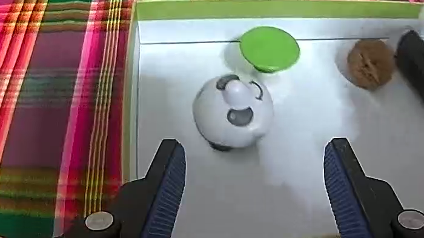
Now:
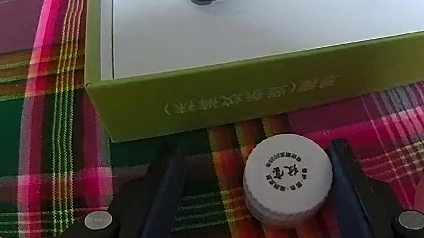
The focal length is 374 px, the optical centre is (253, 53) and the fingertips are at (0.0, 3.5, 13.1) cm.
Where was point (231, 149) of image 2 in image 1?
out of view
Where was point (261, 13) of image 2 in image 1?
[274, 167]
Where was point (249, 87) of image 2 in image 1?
out of view
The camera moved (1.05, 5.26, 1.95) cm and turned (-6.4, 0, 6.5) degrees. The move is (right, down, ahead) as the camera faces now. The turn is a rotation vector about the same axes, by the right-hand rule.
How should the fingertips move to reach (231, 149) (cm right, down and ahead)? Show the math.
In image 1: out of view, so can't triangulate
Depth by eye ≈ 13.0 cm
Right of the camera = (x − centre x) × depth ÷ focal length = (231 − 253) × 13.0 ÷ 374 = -0.8 cm
Down from the camera = (y − centre y) × depth ÷ focal length = (149 − 53) × 13.0 ÷ 374 = 3.3 cm
Offset = (right, down, depth) − fingertips = (-0.8, 3.3, 13.0) − (0.0, 3.5, 13.1) = (-0.8, -0.2, -0.1) cm
Between the fingers? yes
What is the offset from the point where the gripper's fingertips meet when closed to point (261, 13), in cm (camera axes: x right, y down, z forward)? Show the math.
In image 1: (274, 167)
Lens distortion: small
Corrected for the turn = (274, 167) rotated by (6.4, 0, -6.5) degrees = (284, 120)
Shift in y = 120 − 13 = 107 px
Pixels from centre = 120 − 53 = 67 px
Depth = (focal length × move down − pixels from centre × move ahead) ÷ shift = (374 × 5.26 − 67 × 1.95) ÷ 107 = (1967.24 − 130.65) ÷ 107 = 1836.59 ÷ 107 = 17.2 cm
Right of the camera = (x − centre x) × depth ÷ focal length = (261 − 253) × 17.2 ÷ 374 = 0.4 cm
Down from the camera = (y − centre y) × depth ÷ focal length = (13 − 53) × 17.2 ÷ 374 = -1.8 cm
Offset = (right, down, depth) − fingertips = (0.4, -1.8, 17.2) − (0.0, 3.5, 13.1) = (0.4, -5.3, 4.1) cm
Between the fingers? no
